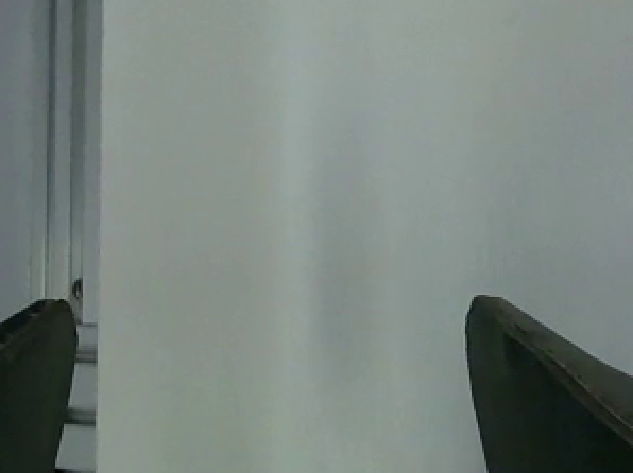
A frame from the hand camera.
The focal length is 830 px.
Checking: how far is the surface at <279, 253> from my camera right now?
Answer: Depth: 341 mm.
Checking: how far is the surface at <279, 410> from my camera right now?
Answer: Depth: 338 mm.
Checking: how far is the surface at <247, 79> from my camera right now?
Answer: Depth: 349 mm.
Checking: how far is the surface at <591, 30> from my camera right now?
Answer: Depth: 299 mm.
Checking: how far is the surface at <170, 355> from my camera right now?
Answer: Depth: 358 mm.
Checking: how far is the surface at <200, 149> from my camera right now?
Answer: Depth: 356 mm.
